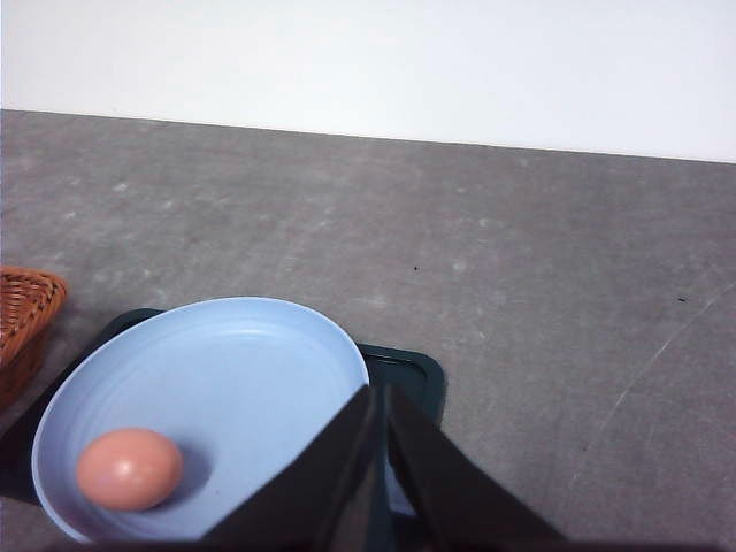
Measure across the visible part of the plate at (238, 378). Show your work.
True size ~ 19.8 cm
Edges: (54, 520), (310, 310)
Apparent size = sqrt((310 - 54)**2 + (520 - 310)**2) = 331 px
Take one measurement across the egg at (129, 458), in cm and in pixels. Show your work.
True size ~ 4.2 cm
Edges: (129, 428), (129, 510)
Apparent size = 510 - 428 = 82 px
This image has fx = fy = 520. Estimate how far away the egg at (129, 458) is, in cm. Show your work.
Distance from the camera = focal length * true size / apparent size = 520 * 4.2 / 82 = 26.6 cm
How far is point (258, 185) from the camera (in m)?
0.623
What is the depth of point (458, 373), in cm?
38.3
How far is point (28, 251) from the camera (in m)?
0.518
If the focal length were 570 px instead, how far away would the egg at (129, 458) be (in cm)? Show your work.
Distance from the camera = focal length * true size / apparent size = 570 * 4.2 / 82 = 29.2 cm
